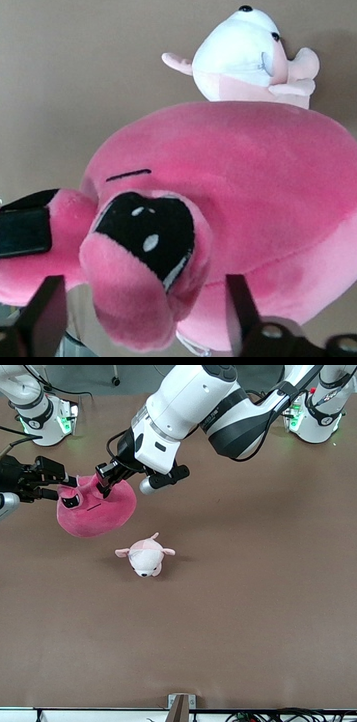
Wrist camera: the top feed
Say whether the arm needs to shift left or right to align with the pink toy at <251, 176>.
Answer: right
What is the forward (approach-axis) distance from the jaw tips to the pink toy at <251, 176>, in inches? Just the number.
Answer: 1.3
